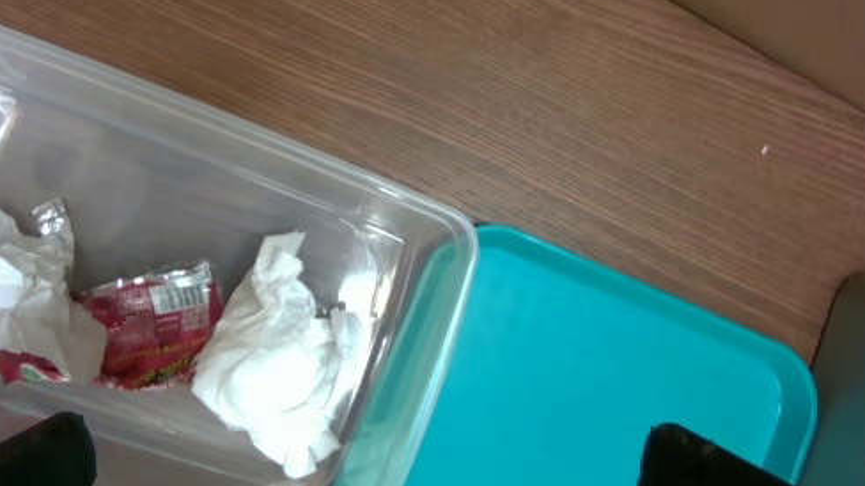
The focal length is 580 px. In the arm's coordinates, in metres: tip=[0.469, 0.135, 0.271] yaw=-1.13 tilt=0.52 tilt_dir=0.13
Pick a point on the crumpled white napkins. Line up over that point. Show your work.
Crumpled white napkins: pixel (277, 355)
Where the gripper would land: (295, 314)
Offset right in the picture ≈ -0.010 m
Offset up in the picture ≈ -0.021 m
Picture right, in the arm's axes = (cos(yaw), sin(yaw)) = (cos(-1.13), sin(-1.13)) = (0.427, -0.904)
Picture up, in the arm's axes = (-sin(yaw), cos(yaw)) = (0.904, 0.427)
Move = offset right × picture right + offset up × picture up = -0.010 × (0.427, -0.904) + (-0.021) × (0.904, 0.427) = (-0.023, 0.000) m
New position = tip + move = (0.469, 0.135) + (-0.023, 0.000) = (0.446, 0.135) m
Distance to move = √((-0.023)² + 0.000²) = 0.023 m
Lined up before the move (within 0.02 m)? 0.023 ≥ 0.02, so no
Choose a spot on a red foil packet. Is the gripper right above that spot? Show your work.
Red foil packet: pixel (146, 327)
Where the gripper would land: (295, 314)
Offset right in the picture ≈ -0.086 m
Offset up in the picture ≈ -0.009 m
Picture right, in the arm's axes = (cos(yaw), sin(yaw)) = (cos(-1.13), sin(-1.13)) = (0.427, -0.904)
Picture up, in the arm's axes = (-sin(yaw), cos(yaw)) = (0.904, 0.427)
Move = offset right × picture right + offset up × picture up = -0.086 × (0.427, -0.904) + (-0.009) × (0.904, 0.427) = (-0.045, 0.074) m
New position = tip + move = (0.469, 0.135) + (-0.045, 0.074) = (0.424, 0.209) m
Distance to move = √((-0.045)² + 0.074²) = 0.087 m
Lined up (within 0.02 m)? 0.087 ≥ 0.02, so no
